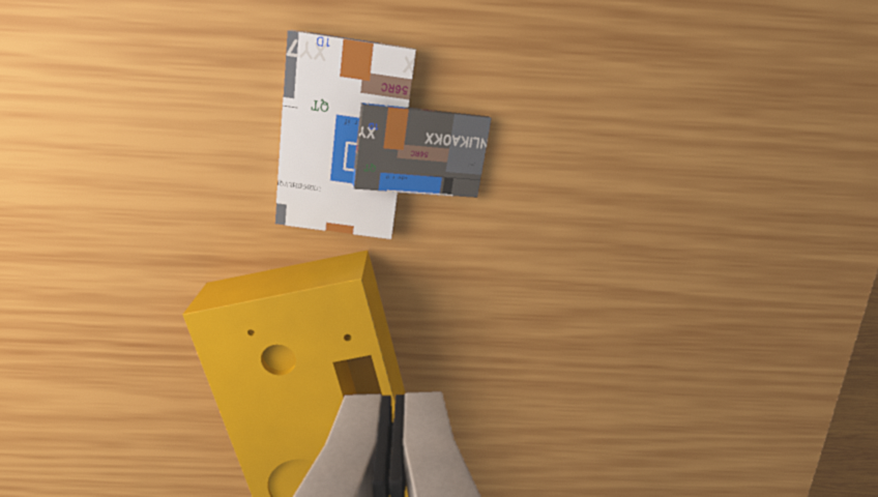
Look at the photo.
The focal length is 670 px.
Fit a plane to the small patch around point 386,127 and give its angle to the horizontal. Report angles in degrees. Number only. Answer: 13
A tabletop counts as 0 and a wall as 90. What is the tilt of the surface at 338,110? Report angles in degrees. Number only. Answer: 0
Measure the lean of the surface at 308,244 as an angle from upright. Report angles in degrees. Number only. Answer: 90
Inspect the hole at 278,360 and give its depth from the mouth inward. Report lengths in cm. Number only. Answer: 0.7
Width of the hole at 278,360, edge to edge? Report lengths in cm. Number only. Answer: 2.4
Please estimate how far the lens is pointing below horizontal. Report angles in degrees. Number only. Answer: 69
